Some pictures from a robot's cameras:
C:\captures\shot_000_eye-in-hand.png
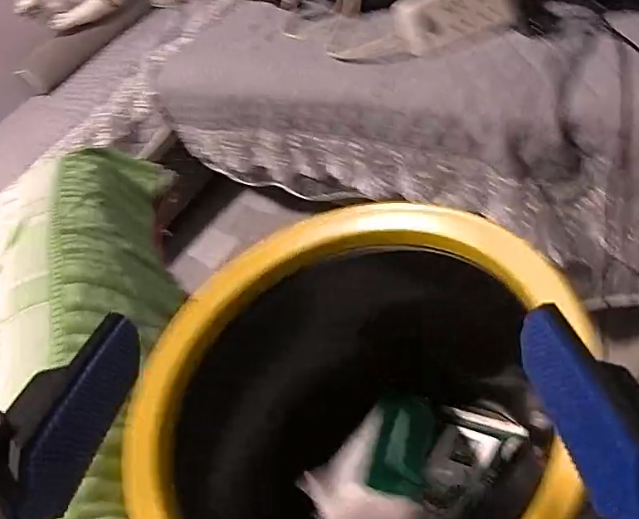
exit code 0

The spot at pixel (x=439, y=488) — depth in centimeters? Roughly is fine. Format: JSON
{"answer_cm": 36}

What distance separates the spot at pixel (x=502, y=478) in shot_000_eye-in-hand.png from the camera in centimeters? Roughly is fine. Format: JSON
{"answer_cm": 35}

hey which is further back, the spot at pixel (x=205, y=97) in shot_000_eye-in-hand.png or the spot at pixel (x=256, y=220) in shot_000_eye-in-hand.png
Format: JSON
{"answer": "spot at pixel (x=256, y=220) in shot_000_eye-in-hand.png"}

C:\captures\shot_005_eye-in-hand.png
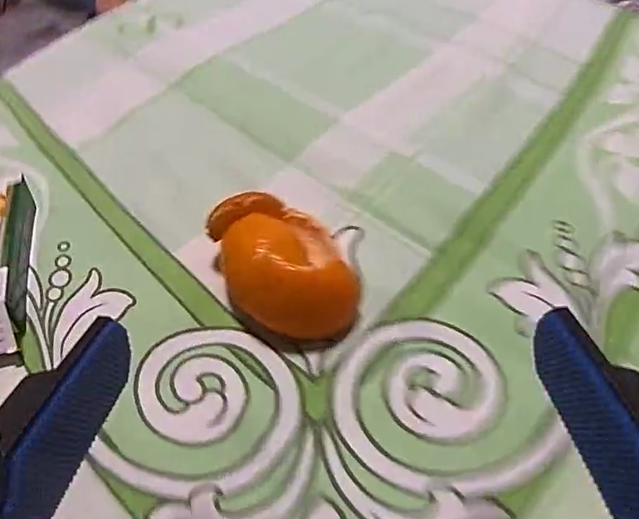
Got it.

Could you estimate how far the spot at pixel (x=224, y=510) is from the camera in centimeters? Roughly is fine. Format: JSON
{"answer_cm": 17}

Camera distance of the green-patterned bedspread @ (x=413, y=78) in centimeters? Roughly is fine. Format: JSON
{"answer_cm": 32}

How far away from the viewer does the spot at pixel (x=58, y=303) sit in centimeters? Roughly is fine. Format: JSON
{"answer_cm": 23}

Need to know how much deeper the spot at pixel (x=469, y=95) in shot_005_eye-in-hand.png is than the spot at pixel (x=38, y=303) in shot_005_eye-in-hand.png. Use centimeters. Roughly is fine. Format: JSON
{"answer_cm": 8}

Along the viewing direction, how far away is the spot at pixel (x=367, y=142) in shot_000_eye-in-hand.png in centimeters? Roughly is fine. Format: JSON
{"answer_cm": 73}

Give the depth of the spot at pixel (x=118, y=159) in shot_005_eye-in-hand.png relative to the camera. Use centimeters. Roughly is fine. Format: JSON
{"answer_cm": 30}

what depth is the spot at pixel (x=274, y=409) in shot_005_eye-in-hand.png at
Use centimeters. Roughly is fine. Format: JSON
{"answer_cm": 20}

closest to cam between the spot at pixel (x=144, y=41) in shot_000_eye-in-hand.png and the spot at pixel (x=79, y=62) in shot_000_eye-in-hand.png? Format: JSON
{"answer": "spot at pixel (x=144, y=41) in shot_000_eye-in-hand.png"}

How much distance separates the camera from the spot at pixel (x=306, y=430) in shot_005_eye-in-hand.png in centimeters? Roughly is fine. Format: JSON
{"answer_cm": 19}

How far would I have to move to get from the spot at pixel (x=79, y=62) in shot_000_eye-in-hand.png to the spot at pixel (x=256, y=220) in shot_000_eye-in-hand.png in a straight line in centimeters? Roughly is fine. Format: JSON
{"answer_cm": 99}

